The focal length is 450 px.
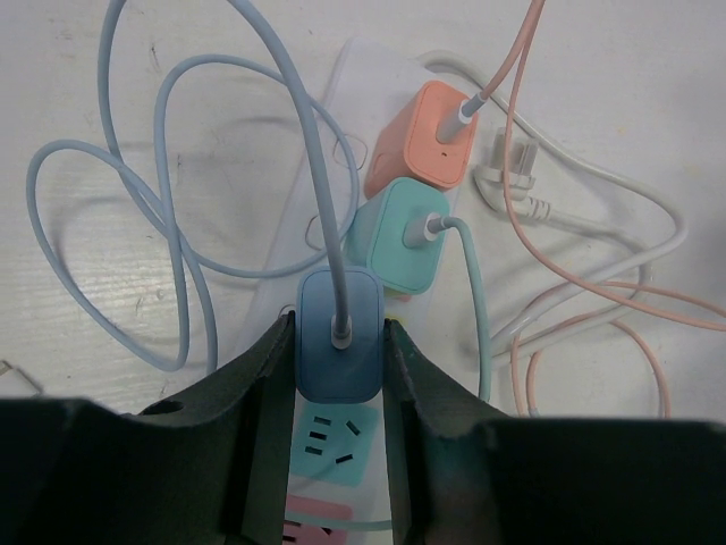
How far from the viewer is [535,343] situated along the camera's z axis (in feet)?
0.865

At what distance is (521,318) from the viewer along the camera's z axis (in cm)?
26.2

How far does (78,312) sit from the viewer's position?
189 millimetres

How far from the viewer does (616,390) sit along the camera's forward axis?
282 millimetres

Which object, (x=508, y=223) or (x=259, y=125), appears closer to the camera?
(x=259, y=125)

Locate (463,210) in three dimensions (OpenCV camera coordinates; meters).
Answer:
(0.059, -0.038, 0.259)

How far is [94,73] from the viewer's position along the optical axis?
0.658 ft

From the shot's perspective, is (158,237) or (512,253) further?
(512,253)

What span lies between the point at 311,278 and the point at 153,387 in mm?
107

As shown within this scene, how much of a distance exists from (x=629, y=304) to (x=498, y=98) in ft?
0.487

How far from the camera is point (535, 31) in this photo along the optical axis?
29.2 cm

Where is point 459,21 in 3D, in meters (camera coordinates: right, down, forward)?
(0.061, -0.157, 0.272)

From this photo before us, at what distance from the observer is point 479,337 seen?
244 mm

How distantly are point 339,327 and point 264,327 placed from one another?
0.308 ft

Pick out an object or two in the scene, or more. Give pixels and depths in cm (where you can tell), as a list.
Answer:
- orange plug [430, 136]: 17.3 cm
- uncovered teal socket [330, 434]
- pink cable [614, 298]
- blue cable [137, 217]
- white cable [592, 170]
- teal plug [397, 237]: 16.5 cm

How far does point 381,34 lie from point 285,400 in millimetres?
236

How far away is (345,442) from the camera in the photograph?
4.2 centimetres

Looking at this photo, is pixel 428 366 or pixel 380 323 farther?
pixel 380 323
